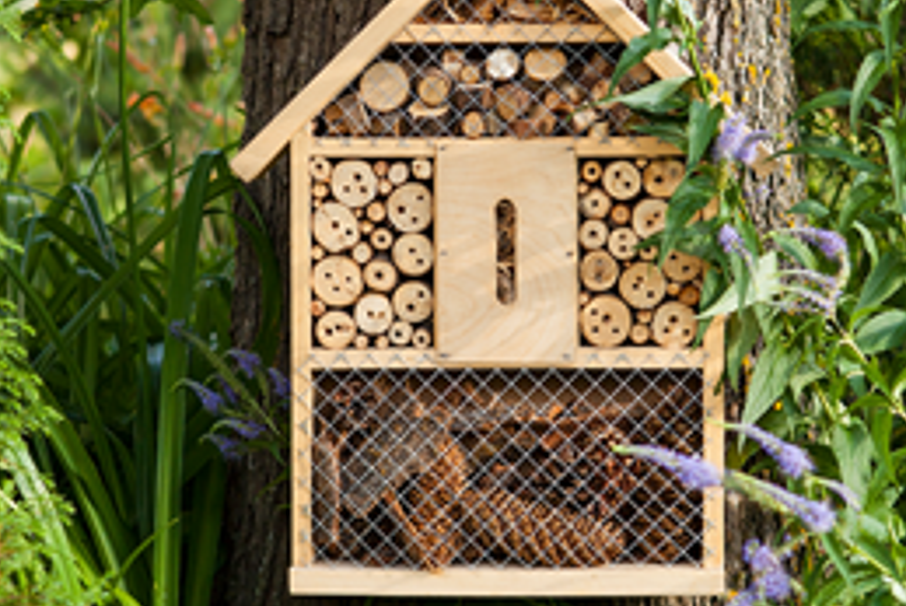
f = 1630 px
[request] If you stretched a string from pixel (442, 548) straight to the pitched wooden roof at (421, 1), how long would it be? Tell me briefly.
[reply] Just about 32.8 cm.
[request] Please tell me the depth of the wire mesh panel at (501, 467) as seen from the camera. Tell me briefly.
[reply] Close to 100.5 cm.
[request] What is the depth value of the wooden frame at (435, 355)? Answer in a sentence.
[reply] I'd say 97.8 cm.
